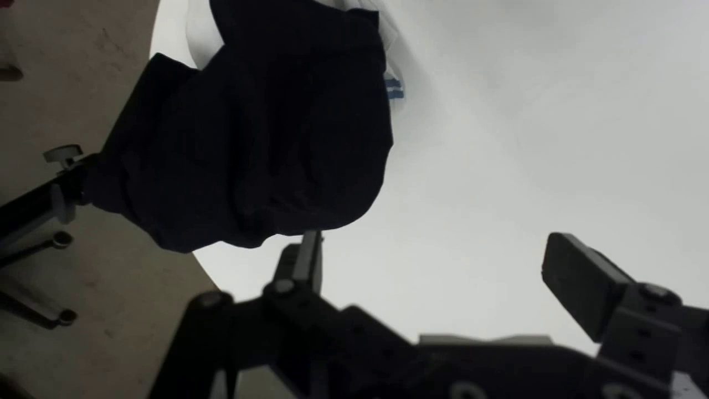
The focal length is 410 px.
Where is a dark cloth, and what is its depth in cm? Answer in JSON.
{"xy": [242, 157], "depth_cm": 29.3}
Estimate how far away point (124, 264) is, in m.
1.673
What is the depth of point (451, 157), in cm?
55.9
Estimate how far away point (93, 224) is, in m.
1.596
